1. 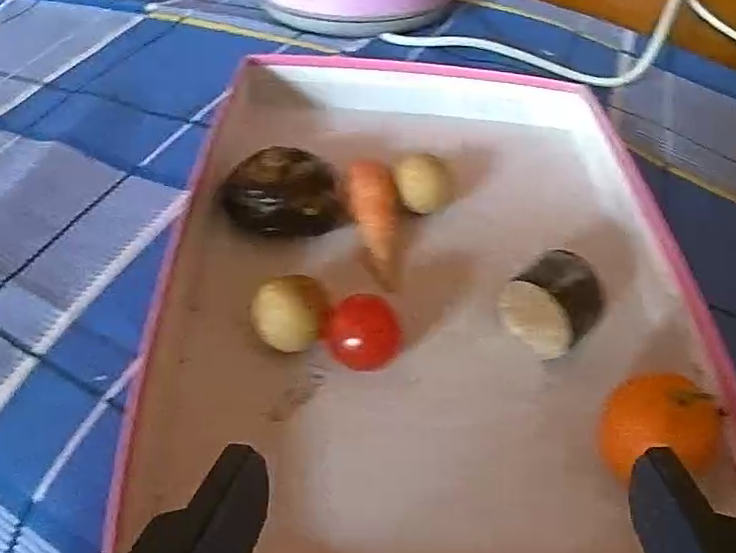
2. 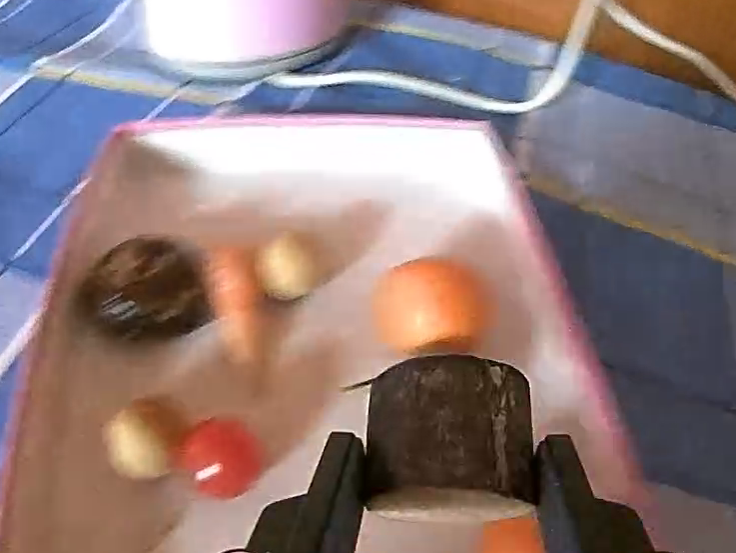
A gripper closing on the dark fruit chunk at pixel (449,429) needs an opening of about 0.032 m.
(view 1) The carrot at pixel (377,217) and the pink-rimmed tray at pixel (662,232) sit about 0.118 m from each other.
